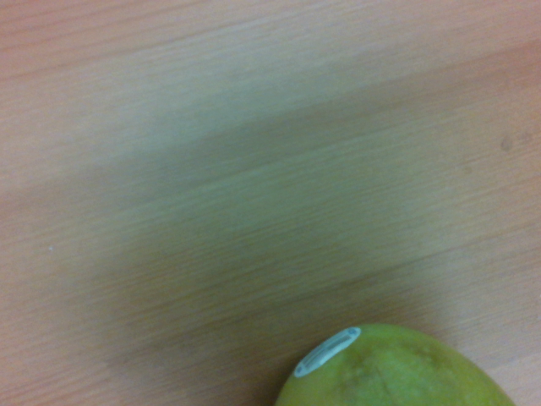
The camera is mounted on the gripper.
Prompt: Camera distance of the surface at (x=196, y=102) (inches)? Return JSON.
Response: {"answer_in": 5.6}

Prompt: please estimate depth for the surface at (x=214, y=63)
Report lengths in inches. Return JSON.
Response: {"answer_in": 5.5}

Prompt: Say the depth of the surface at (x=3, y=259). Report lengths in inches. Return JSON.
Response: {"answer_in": 5.6}

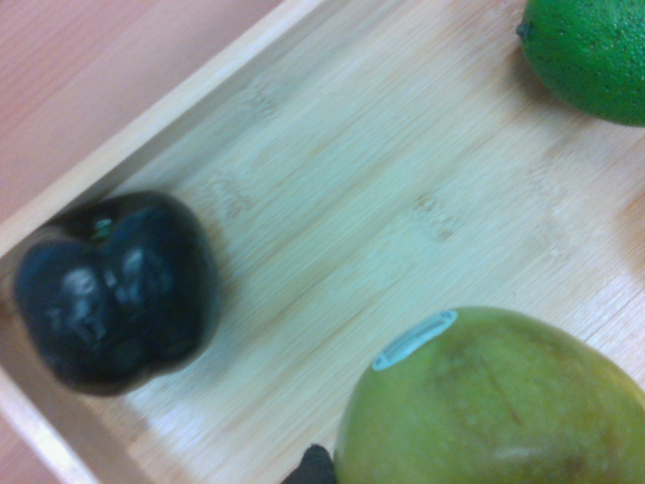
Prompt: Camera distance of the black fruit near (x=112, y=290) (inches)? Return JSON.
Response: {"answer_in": 7.0}

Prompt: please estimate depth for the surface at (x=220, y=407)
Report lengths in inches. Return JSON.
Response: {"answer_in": 8.9}

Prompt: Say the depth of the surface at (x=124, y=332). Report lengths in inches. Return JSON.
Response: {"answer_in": 7.1}

